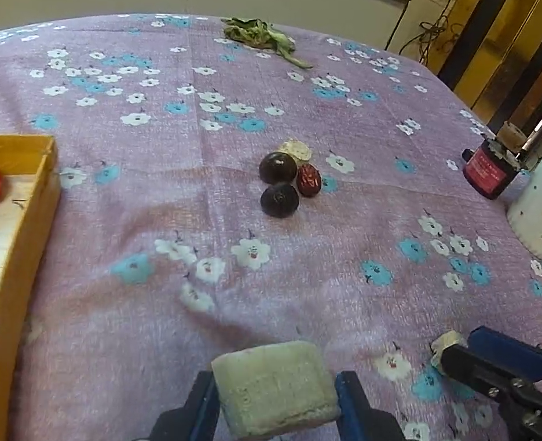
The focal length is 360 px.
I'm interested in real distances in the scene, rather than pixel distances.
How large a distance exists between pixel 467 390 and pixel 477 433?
0.030 meters

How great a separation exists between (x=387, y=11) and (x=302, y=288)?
1401 mm

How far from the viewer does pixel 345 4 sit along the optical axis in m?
1.152

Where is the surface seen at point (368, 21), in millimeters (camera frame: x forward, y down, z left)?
(1221, -809, -372)

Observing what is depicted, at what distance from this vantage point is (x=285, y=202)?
0.796 feet

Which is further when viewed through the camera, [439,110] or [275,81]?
[439,110]

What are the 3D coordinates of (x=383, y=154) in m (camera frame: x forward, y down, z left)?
(0.357, -0.072, -0.116)

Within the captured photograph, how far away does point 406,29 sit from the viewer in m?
1.268

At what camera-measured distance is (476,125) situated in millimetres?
520

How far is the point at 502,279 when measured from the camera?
0.920ft

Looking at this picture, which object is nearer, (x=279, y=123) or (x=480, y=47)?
(x=279, y=123)

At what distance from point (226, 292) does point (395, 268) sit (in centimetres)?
12.6

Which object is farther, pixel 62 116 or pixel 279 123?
pixel 279 123

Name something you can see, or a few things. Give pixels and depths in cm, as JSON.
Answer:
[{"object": "red date", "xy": [310, 178], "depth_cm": 26.2}, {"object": "pale slice", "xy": [294, 150], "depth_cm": 28.2}, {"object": "red label", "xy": [489, 171], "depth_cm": 35.5}, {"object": "yellow tray", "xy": [30, 260], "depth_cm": 16.2}]

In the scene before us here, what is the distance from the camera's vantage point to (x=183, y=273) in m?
0.196

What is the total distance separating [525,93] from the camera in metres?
1.146

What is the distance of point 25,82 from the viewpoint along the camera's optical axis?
30.2 centimetres

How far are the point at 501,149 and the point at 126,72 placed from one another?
0.430 m
